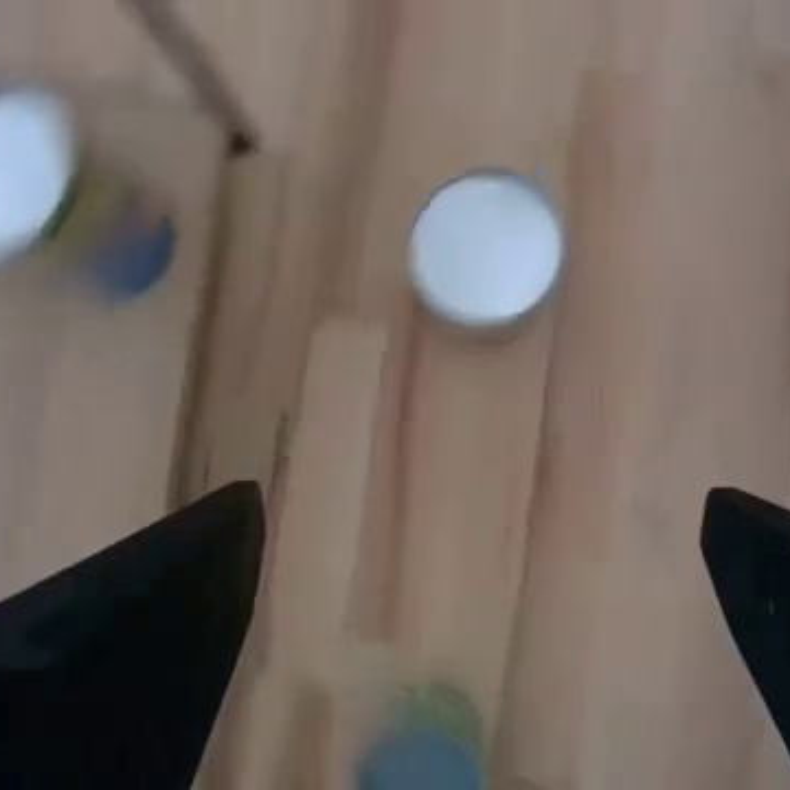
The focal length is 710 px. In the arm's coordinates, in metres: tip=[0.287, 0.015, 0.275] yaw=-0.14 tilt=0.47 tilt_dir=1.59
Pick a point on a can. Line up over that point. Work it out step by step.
Can: pixel (14, 196)
Where the gripper would land: (497, 497)
Offset right in the image ~ -0.184 m
Offset up in the image ~ 0.117 m
Image right, in the arm's axes = (cos(yaw), sin(yaw)) = (cos(-0.14), sin(-0.14)) = (0.990, -0.140)
Image up, in the arm's axes = (-sin(yaw), cos(yaw)) = (0.140, 0.990)
Move = offset right * image right + offset up * image up = -0.184 * (0.990, -0.140) + 0.117 * (0.140, 0.990) = (-0.166, 0.142) m
New position = tip + move = (0.287, 0.015) + (-0.166, 0.142) = (0.121, 0.157) m
Distance to move = sqrt((-0.166)**2 + 0.142**2) = 0.218 m
Lined up already (within 0.02 m)? 0.218 >= 0.02, so no
